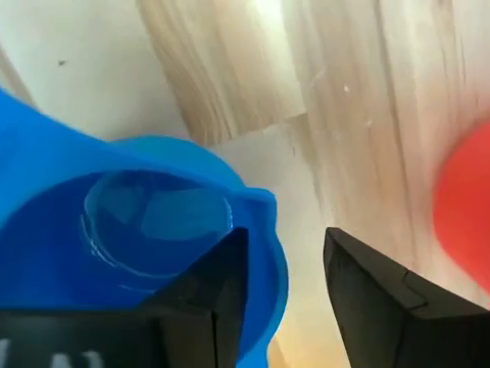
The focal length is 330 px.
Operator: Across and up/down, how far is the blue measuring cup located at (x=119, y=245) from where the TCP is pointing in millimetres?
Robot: 61 mm to the left and 7 mm down, roughly.
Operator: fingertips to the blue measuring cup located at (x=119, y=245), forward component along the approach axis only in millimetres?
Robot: 11 mm in the pointing direction.
